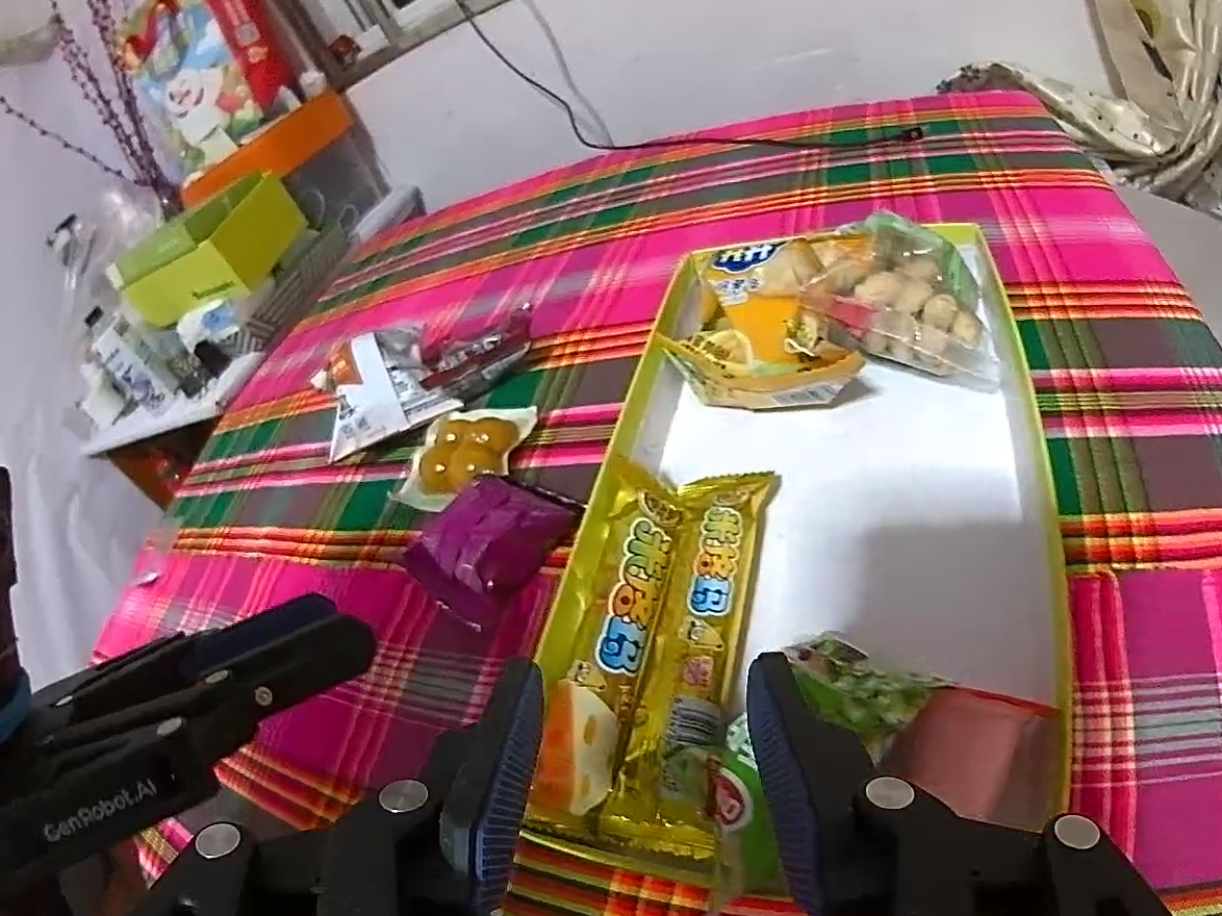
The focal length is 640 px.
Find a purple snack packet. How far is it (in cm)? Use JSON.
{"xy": [478, 551], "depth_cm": 24.2}
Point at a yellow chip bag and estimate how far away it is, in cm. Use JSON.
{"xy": [588, 706], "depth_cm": 18.4}
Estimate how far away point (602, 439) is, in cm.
30.3
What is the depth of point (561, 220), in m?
0.505
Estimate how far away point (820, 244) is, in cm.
24.2
